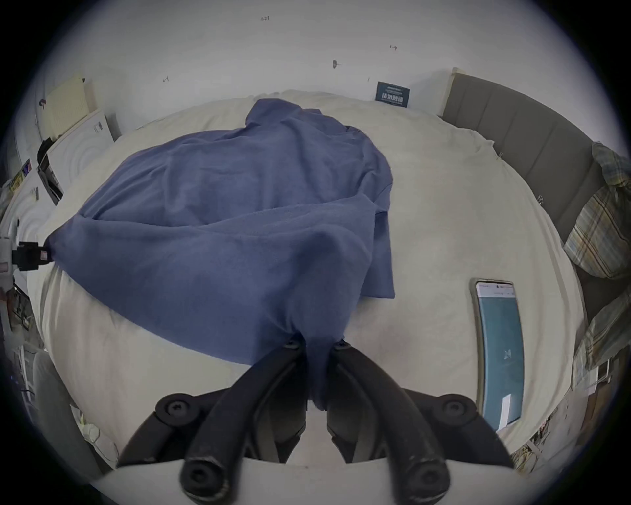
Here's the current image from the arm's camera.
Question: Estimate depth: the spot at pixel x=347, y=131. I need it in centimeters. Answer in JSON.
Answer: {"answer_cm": 27.4}

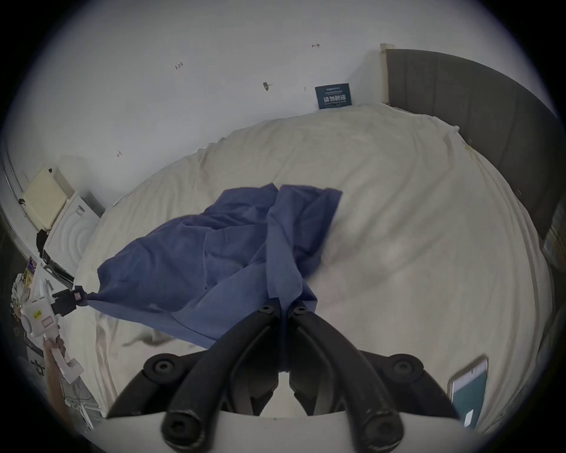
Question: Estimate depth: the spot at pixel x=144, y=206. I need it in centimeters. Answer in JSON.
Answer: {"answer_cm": 51.2}

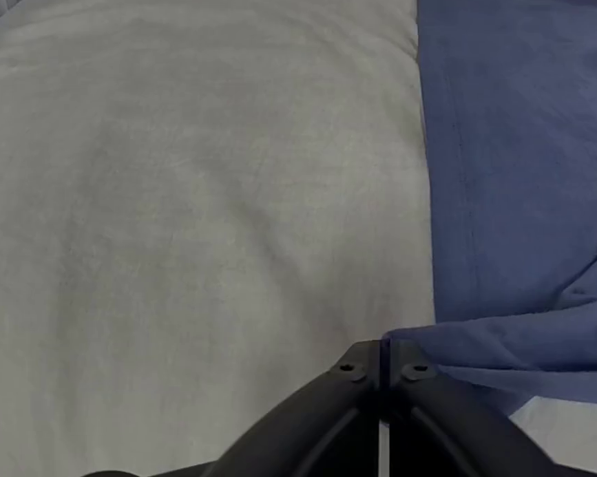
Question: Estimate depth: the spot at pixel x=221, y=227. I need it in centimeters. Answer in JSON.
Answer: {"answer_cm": 20.3}

